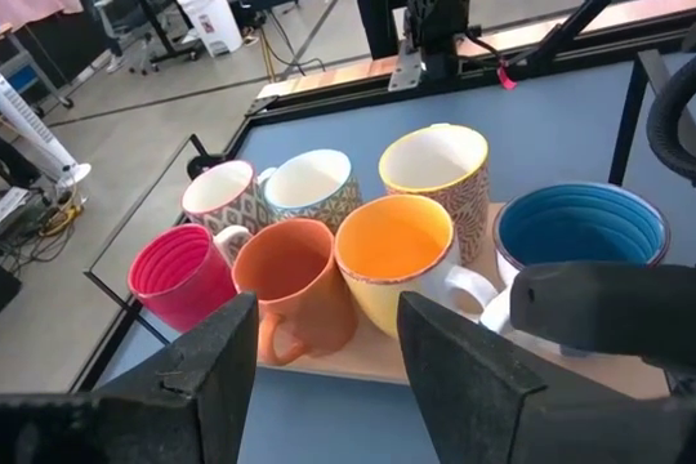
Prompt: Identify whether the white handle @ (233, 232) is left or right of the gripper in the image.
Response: Left!

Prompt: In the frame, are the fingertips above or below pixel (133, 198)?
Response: In the frame, the fingertips are below pixel (133, 198).

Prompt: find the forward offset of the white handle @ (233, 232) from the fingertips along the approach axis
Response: Something like 27.6cm.

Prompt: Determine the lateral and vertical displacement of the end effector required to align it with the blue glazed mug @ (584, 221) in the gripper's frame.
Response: Go 18.0cm right and 2.7cm down.

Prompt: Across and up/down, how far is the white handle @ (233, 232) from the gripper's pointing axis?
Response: Go 6.5cm left and 7.6cm down.

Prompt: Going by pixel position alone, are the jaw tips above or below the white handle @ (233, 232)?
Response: The jaw tips appear below the white handle @ (233, 232) in the picture.

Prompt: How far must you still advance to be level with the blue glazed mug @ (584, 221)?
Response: 16.1cm along the approach axis.

